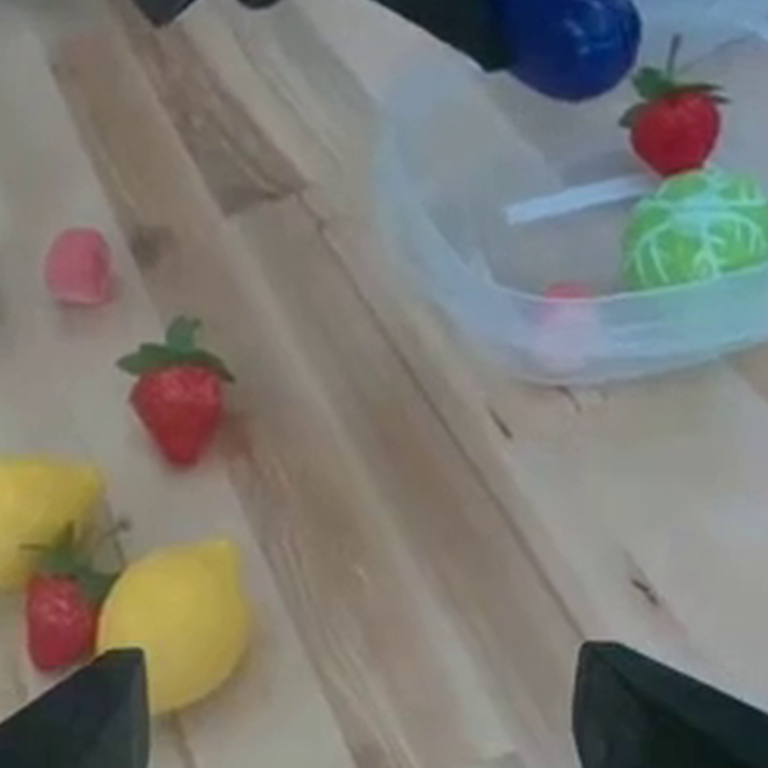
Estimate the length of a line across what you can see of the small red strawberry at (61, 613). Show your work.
Physical span ≈ 4.0 cm
Endpoints: (46, 669), (80, 546)
Span in pixels = √((80 − 46)² + (669 − 546)²) = 128 px
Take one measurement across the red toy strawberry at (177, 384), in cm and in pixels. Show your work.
Physical span ≈ 3.9 cm
Endpoints: (150, 342), (211, 436)
Span in pixels = √((211 − 150)² + (436 − 342)²) = 112 px
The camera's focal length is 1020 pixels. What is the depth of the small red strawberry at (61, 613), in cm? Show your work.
Depth = focal length × physical span ÷ span in pixels = 1020 × 4.0 ÷ 128 = 31.9 cm
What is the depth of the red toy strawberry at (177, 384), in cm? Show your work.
Depth = focal length × physical span ÷ span in pixels = 1020 × 3.9 ÷ 112 = 35.5 cm
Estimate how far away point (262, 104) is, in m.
0.48
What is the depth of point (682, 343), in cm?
30.8
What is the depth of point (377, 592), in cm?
32.5
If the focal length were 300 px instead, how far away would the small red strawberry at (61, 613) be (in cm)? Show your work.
Depth = focal length × physical span ÷ span in pixels = 300 × 4.0 ÷ 128 = 9.4 cm
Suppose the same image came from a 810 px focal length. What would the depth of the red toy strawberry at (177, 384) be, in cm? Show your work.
Depth = focal length × physical span ÷ span in pixels = 810 × 3.9 ÷ 112 = 28.2 cm
